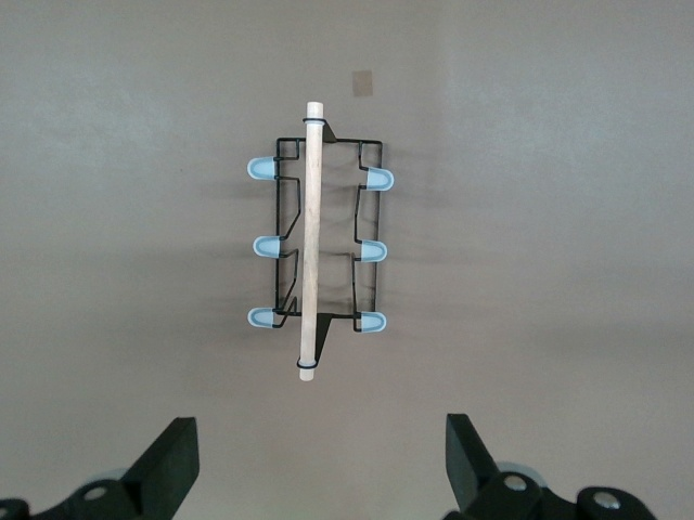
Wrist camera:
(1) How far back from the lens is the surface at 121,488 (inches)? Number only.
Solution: 4.3
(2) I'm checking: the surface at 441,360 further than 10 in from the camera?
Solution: Yes
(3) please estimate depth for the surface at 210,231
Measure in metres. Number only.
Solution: 0.550
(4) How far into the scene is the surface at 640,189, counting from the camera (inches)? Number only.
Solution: 20.4
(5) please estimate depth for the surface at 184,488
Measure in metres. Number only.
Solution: 0.137
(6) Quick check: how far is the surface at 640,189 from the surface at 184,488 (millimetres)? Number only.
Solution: 588
